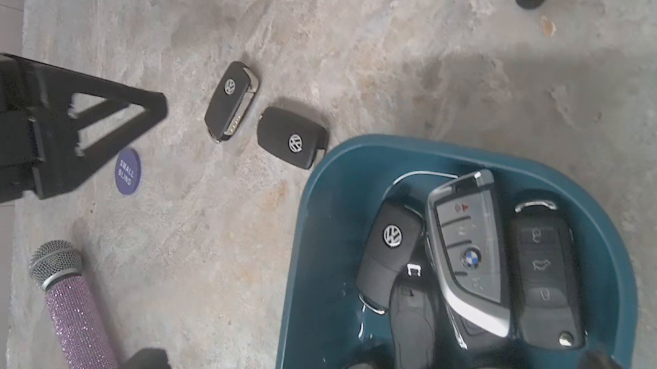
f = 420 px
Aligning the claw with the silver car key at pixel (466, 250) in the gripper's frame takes 0.05 m right and 0.07 m down.
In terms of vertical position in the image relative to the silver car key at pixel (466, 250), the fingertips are further down.
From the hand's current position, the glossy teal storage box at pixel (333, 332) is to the left.
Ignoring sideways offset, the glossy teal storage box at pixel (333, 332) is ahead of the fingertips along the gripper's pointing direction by 0.13 m.
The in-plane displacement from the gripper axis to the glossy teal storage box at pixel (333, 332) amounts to 0.02 m left and 0.15 m down.
